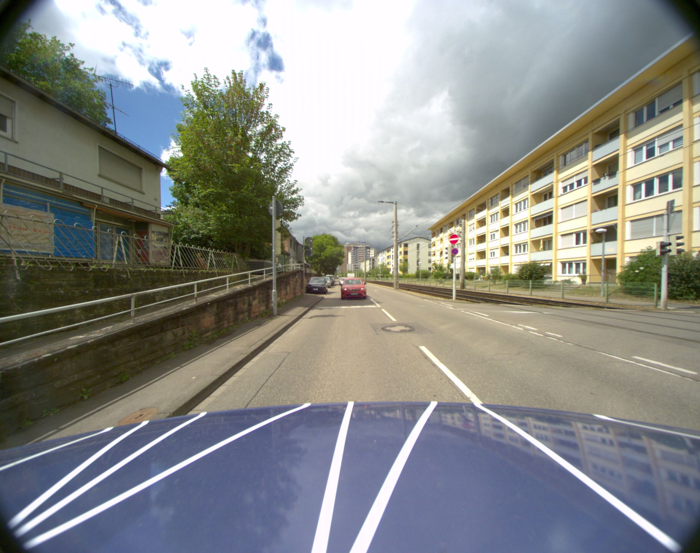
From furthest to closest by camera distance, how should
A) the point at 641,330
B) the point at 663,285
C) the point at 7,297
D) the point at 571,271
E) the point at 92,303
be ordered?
1. the point at 571,271
2. the point at 663,285
3. the point at 641,330
4. the point at 92,303
5. the point at 7,297

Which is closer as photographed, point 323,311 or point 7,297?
point 7,297

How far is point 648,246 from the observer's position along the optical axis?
16695 mm

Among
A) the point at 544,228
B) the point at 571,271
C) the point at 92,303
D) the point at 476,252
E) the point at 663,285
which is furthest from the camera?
the point at 476,252

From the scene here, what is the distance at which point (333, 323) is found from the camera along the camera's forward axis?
28.9 feet

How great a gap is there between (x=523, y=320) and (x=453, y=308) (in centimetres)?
358

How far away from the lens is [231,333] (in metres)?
6.60

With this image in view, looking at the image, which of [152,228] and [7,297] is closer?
[7,297]

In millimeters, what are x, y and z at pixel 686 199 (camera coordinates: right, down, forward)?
(19833, -4730, 14559)

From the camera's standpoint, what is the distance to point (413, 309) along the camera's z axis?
11963 mm

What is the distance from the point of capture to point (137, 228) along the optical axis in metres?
13.4

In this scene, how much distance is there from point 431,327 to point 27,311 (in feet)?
29.2

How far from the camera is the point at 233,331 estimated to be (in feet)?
22.2

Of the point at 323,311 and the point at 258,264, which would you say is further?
the point at 258,264

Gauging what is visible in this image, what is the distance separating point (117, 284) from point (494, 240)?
4124cm

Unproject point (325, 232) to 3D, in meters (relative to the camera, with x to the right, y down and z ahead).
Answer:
(-8.52, -15.00, 79.18)

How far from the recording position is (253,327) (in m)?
7.54

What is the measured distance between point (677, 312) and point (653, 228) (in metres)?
10.7

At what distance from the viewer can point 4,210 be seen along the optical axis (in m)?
7.74

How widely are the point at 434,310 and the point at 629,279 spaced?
12.4 metres

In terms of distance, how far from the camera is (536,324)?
25.7ft

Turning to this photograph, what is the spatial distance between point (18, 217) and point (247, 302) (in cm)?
815

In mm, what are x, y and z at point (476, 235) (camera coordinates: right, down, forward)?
(21393, -7397, 41980)
